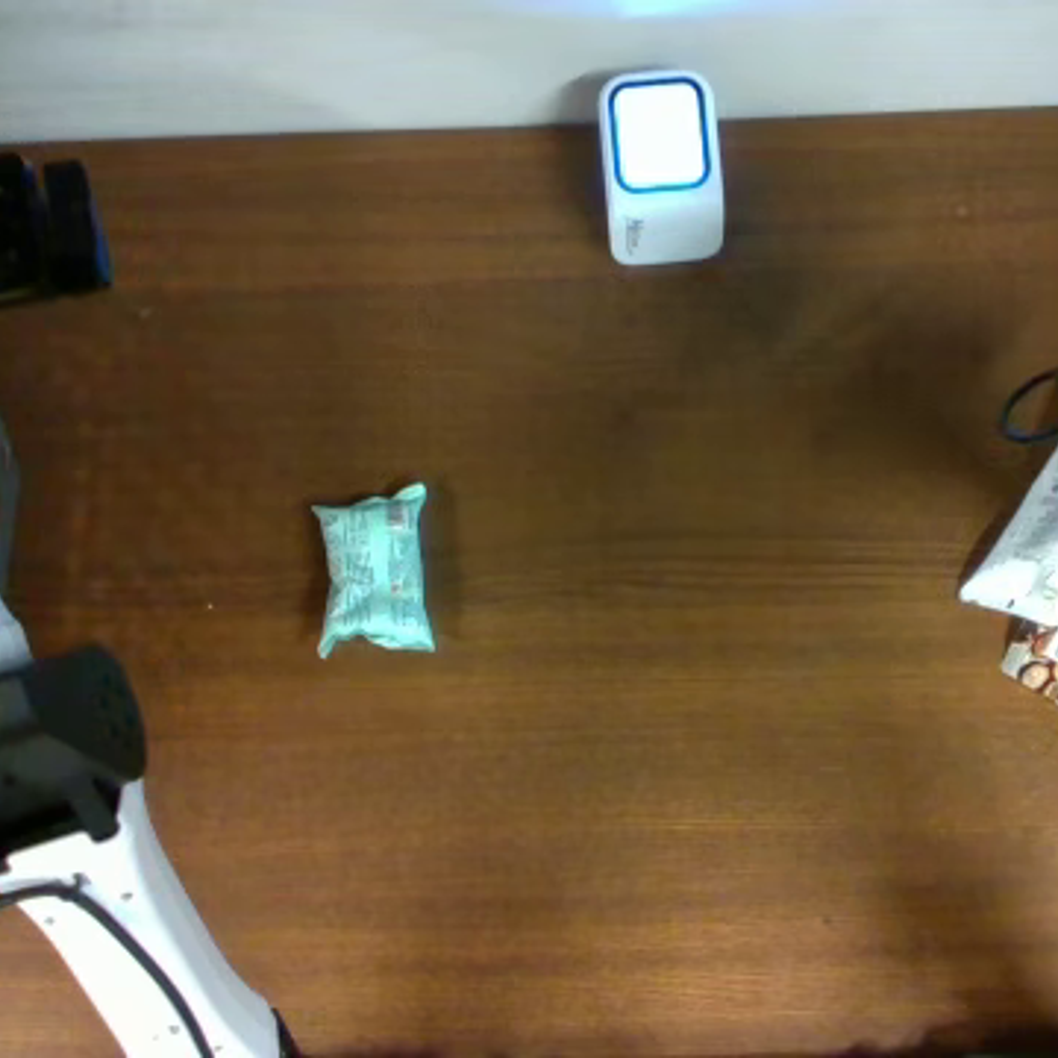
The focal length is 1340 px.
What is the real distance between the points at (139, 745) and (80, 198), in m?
0.278
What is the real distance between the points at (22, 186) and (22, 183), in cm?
0.1
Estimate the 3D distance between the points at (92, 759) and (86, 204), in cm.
29.5
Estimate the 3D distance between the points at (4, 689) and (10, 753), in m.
0.030
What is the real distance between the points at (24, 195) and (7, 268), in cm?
3.6
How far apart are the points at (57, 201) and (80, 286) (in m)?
0.044
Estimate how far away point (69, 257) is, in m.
0.666
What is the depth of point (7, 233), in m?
0.645
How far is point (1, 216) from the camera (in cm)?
64.5
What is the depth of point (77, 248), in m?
0.666
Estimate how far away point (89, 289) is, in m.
0.668
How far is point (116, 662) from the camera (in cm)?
58.7
